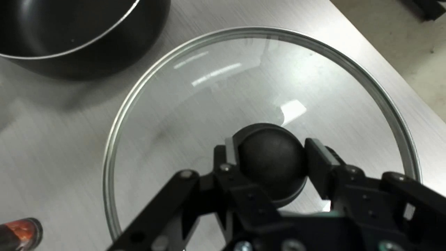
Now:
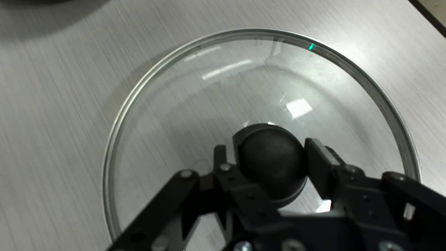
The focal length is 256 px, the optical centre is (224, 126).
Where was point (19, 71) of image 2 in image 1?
[85, 134]
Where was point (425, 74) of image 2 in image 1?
hidden
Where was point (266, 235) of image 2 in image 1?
on the gripper
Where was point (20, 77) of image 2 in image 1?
[87, 138]
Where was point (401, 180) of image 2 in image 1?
on the gripper
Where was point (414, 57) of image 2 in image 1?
hidden
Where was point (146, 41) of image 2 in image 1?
[177, 102]
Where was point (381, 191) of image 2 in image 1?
on the gripper
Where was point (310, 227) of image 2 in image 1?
on the gripper
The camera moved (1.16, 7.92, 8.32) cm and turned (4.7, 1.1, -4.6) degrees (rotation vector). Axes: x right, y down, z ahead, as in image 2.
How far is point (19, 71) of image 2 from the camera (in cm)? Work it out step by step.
Same point in image 1: (85, 134)
Lens distortion: small
Without the rotation = (85, 134) rotated by (-4.7, -1.1, 4.6) degrees = (77, 144)
Disparity in y = 144 - 71 = 73 px
Pixels from centre = 144 - 126 = 18 px
Depth = (focal length * move down - pixels from centre * move ahead) / disparity = (256 * 7.92 - 18 * 8.32) / 73 = (2027.52 - 149.76) / 73 = 1877.76 / 73 = 25.7 cm
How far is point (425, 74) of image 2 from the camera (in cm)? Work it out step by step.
Same point in image 1: hidden, so can't triangulate
Estimated depth ≈ 25.6 cm
